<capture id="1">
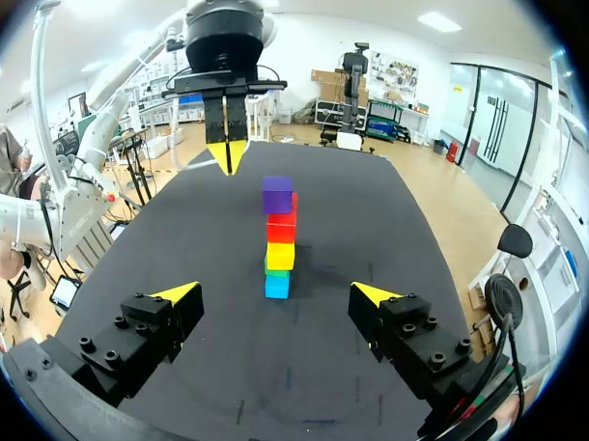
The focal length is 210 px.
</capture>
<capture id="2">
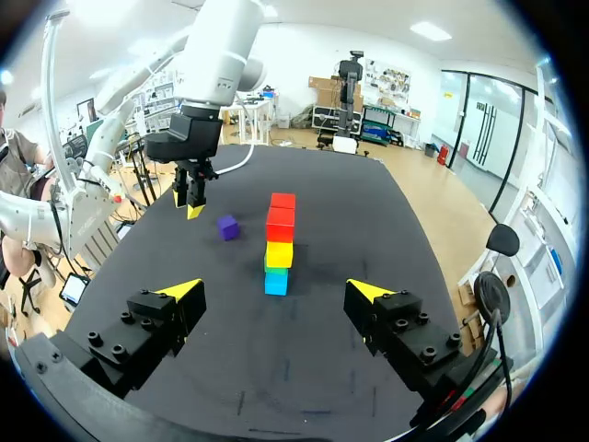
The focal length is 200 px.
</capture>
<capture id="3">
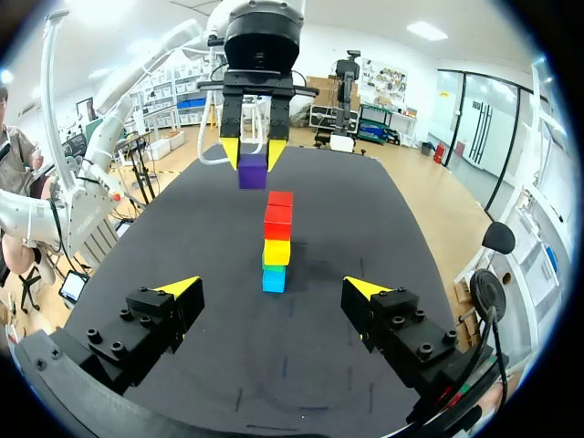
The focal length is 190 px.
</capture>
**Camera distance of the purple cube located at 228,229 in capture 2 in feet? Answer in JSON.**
{"value_ft": 1}

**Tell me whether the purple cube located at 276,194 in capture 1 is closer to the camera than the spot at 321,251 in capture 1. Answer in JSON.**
{"value": true}

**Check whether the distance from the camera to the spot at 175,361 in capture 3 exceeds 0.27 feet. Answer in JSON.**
{"value": true}

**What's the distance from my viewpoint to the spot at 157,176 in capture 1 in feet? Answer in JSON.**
{"value_ft": 6}

